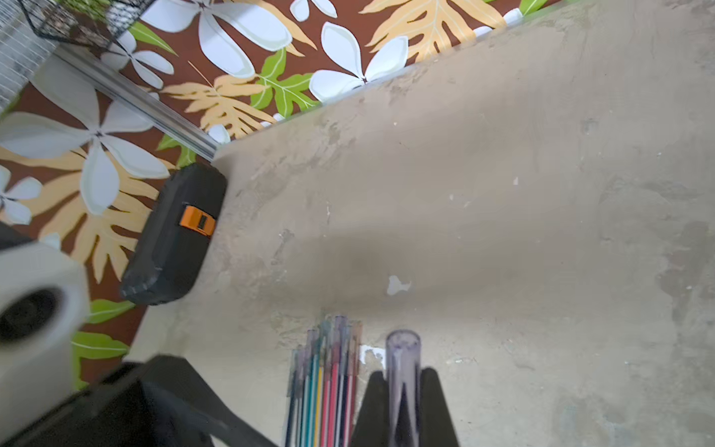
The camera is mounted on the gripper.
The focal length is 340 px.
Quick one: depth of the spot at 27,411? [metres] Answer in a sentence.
From the viewpoint of this photo, the spot at 27,411 is 0.16 m away.
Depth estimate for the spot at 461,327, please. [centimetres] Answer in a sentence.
The depth of the spot at 461,327 is 31 cm.
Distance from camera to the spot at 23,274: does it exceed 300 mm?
No
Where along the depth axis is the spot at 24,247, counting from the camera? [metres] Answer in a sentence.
The spot at 24,247 appears at a camera distance of 0.13 m.
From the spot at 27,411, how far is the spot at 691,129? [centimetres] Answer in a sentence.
The distance from the spot at 27,411 to the spot at 691,129 is 44 cm.
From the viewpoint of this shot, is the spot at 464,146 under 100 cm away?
Yes
